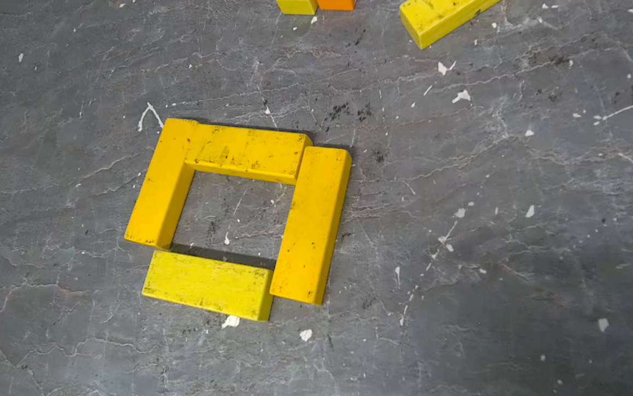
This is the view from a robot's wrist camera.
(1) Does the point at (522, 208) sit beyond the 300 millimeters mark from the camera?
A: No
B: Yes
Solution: A
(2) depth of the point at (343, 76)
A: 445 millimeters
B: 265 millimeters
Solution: B
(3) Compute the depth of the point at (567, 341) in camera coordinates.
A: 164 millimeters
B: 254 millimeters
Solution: A
